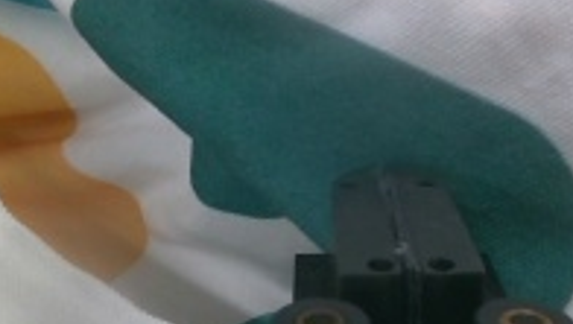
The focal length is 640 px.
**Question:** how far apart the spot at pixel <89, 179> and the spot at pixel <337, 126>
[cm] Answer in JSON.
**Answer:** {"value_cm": 10.4}

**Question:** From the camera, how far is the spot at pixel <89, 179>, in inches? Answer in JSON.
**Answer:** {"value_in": 7.5}

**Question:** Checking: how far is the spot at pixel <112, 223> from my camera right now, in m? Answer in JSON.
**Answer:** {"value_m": 0.192}

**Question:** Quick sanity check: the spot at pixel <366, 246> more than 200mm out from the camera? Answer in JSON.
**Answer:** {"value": false}

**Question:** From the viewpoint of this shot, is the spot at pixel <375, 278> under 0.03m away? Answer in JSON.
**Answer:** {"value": false}

